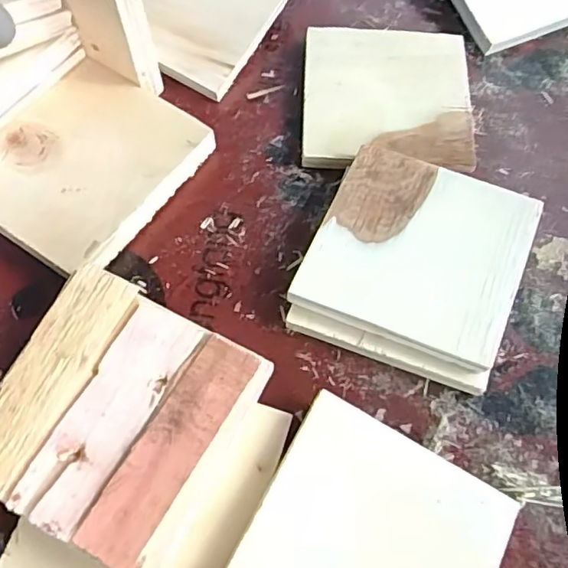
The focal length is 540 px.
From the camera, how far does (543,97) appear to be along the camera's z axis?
0.307 metres

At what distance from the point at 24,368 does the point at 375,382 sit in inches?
5.76

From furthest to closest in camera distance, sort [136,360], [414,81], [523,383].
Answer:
[414,81], [523,383], [136,360]

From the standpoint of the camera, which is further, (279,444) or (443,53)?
(443,53)

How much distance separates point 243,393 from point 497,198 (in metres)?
0.152

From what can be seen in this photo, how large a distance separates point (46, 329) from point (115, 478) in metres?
0.066

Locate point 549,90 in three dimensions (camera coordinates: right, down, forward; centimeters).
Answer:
(15.3, -11.1, 31.1)

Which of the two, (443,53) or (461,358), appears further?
(443,53)

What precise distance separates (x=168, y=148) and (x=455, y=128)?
0.151 metres

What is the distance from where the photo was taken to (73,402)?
20.5 cm

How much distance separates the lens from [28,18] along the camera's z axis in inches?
10.10

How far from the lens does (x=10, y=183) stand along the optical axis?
0.858ft

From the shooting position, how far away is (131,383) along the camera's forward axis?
20.9 centimetres

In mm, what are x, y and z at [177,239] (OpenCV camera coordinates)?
(-53, -22, 270)

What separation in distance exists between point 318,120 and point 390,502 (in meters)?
0.193

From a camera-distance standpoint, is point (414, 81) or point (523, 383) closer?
point (523, 383)

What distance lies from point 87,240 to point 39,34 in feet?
0.354

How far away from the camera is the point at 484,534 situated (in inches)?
8.15

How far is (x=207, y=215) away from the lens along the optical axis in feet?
0.910

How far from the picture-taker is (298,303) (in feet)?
0.800

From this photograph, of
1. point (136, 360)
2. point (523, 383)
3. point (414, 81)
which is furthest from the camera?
point (414, 81)

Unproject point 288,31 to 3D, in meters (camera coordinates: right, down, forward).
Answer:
(0.003, -0.152, 0.325)

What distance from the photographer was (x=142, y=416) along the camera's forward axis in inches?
8.06
